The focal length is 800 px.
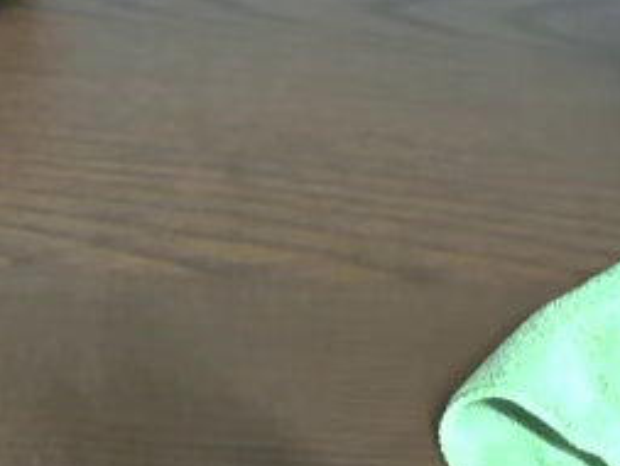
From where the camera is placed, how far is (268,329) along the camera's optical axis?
30.7 centimetres

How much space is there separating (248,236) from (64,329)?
9.3cm

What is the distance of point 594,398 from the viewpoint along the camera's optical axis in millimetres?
308

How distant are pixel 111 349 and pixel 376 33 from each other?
0.30 m

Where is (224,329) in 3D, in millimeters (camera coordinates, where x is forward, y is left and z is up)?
(302, 34, -37)

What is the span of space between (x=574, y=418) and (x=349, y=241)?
11.5 centimetres

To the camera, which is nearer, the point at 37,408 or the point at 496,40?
the point at 37,408

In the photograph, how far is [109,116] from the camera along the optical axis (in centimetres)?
39.2

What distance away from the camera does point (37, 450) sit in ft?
0.81

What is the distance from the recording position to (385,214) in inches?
14.69

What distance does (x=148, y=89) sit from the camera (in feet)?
1.36

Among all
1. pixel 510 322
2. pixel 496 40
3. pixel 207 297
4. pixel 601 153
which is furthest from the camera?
pixel 496 40

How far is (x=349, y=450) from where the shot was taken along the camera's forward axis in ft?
0.90

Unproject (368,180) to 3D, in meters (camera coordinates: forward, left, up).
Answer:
(0.390, -0.026, 0.025)

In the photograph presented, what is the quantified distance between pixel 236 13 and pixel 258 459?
31.4 cm

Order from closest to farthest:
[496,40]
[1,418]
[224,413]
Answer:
[1,418] → [224,413] → [496,40]

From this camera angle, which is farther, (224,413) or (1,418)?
(224,413)

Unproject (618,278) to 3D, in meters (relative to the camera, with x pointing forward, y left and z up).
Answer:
(0.353, -0.125, -0.019)

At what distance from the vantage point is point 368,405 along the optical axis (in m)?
0.29

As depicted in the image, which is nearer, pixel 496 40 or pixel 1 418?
pixel 1 418

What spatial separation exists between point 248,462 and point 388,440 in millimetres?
51

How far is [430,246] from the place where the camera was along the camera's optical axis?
36.2 cm

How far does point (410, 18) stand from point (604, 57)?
12.1 centimetres
